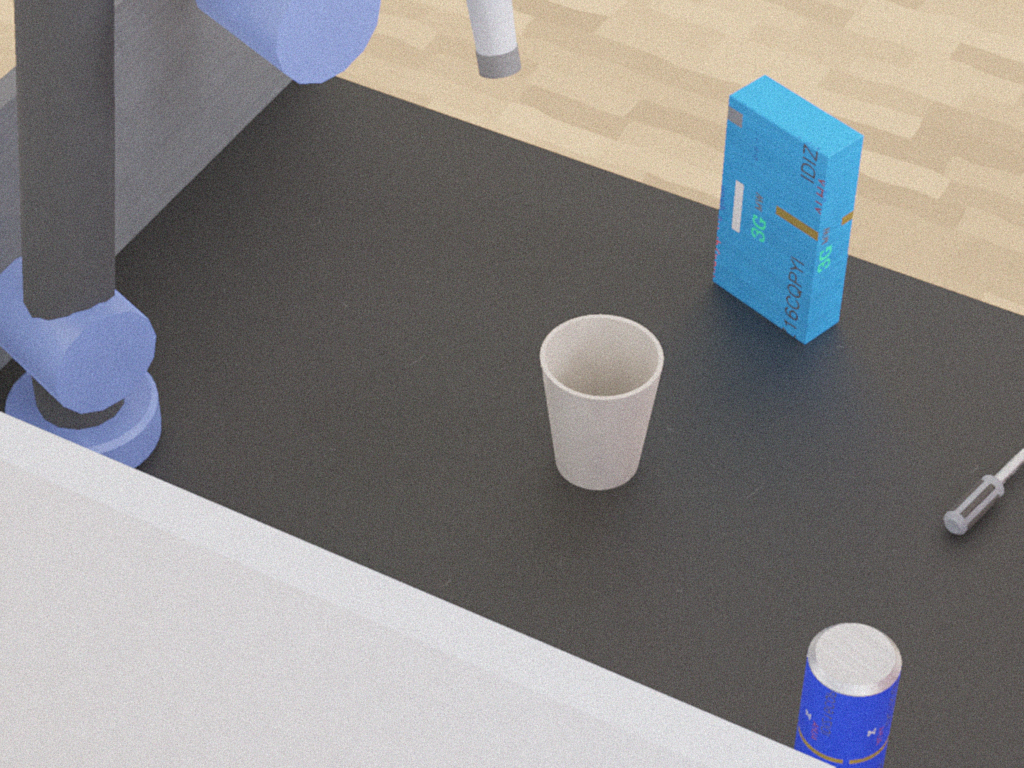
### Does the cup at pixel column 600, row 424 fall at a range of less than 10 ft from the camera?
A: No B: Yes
B

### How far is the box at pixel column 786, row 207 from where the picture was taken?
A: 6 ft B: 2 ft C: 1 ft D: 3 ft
A

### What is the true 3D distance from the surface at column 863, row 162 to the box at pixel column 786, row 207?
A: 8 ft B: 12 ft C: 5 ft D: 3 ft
C

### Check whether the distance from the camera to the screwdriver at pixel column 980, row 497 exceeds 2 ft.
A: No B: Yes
B

